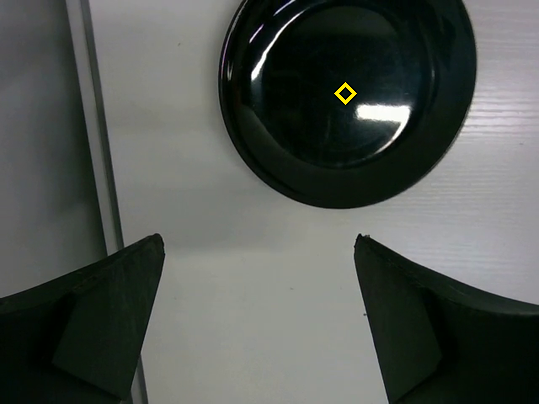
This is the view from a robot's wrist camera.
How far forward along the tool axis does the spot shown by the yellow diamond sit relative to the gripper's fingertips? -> 98 millimeters
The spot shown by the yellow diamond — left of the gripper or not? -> no
